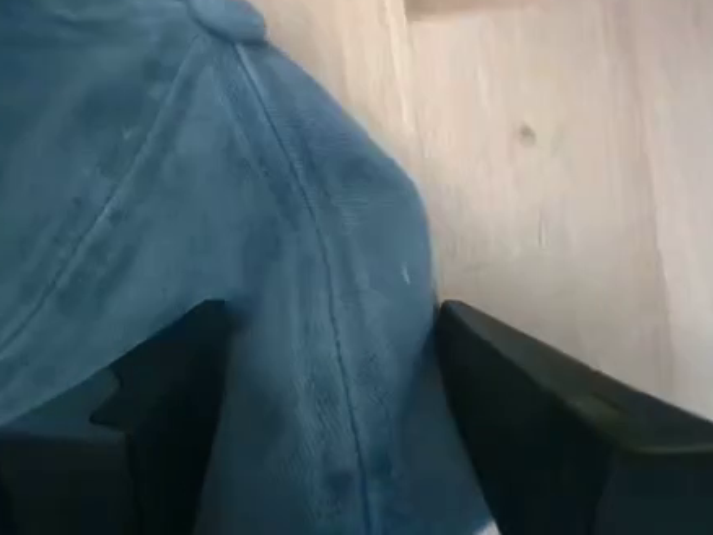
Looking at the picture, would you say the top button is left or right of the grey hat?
right
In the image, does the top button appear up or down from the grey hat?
up
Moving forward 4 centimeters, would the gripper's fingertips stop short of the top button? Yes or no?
no
